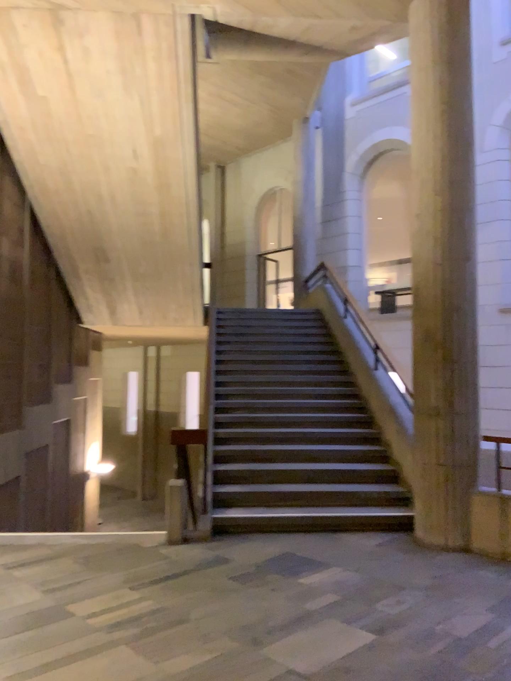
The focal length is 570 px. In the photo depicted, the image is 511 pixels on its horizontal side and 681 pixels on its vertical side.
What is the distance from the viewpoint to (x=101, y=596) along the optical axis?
12.0 feet

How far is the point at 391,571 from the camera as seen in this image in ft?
13.4

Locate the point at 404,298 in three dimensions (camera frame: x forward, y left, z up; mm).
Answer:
(4961, -1310, 307)

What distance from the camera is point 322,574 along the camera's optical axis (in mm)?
4027

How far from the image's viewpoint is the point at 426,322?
4789 mm

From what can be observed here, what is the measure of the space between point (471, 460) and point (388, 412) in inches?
30.0

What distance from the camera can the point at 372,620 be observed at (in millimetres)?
3305

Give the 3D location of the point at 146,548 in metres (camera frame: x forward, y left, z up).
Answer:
(4.64, 0.88, -1.76)

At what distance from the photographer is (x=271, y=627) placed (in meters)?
3.20

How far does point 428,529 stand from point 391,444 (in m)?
0.74

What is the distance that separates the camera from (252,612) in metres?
3.42

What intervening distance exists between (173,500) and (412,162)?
3.58 metres

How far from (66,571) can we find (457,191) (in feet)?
14.2

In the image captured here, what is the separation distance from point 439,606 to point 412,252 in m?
2.76

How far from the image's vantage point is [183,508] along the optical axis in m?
4.87

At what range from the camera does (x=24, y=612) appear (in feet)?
11.2

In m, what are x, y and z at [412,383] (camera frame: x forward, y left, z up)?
(4.84, -1.34, -0.43)
